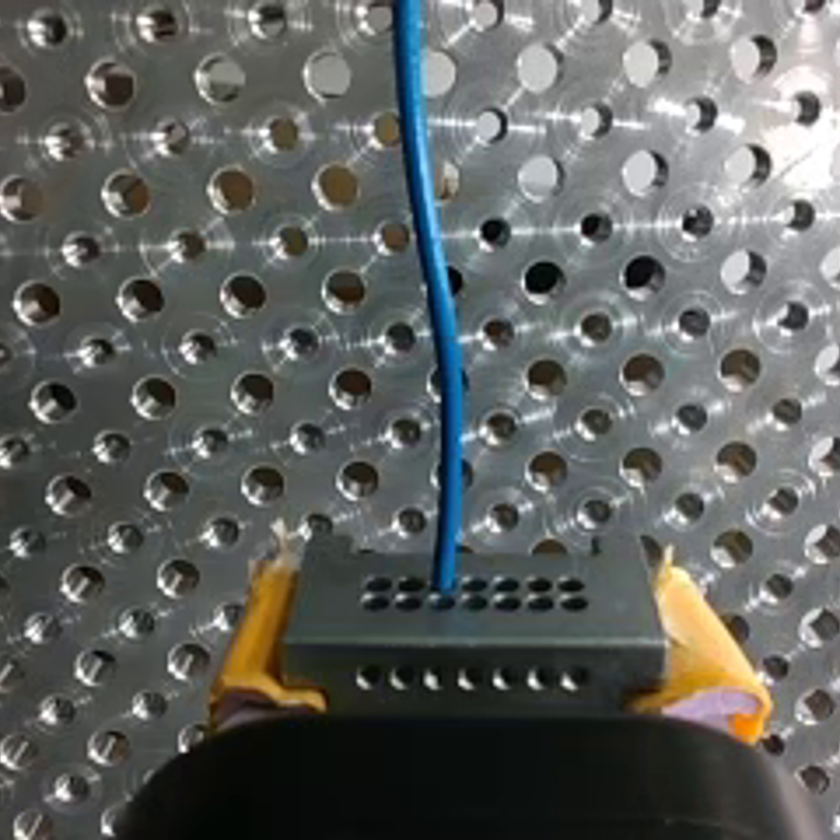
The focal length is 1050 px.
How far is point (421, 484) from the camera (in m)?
0.223
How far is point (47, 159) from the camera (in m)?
0.200
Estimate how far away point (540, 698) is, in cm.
12.0
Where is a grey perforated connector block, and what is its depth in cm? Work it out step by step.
Location: (540, 638)
Endpoints: (288, 624), (659, 624)
Size in pixels = 659 − 288 = 371 px
True size ≈ 4.2 cm
Depth = focal length × true size / size in pixels = 1050 × 4.2 / 371 = 11.9 cm
